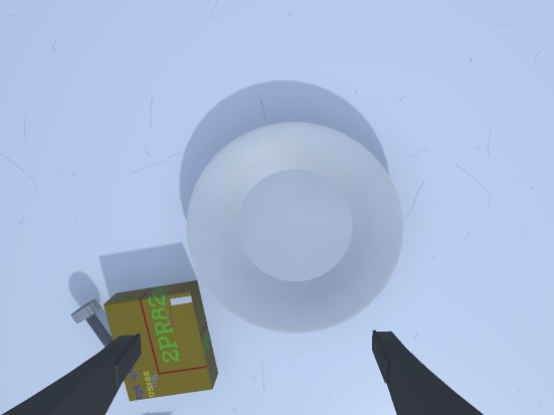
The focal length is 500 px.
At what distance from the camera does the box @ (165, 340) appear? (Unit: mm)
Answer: 337mm from the camera.
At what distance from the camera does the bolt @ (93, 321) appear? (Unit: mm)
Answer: 350mm from the camera.
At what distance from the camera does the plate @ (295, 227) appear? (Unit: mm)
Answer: 337mm from the camera.
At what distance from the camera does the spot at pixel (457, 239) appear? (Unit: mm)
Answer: 335mm from the camera.
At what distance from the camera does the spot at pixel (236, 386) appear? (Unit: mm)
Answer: 366mm from the camera.
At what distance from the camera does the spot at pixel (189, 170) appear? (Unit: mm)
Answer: 339mm from the camera.
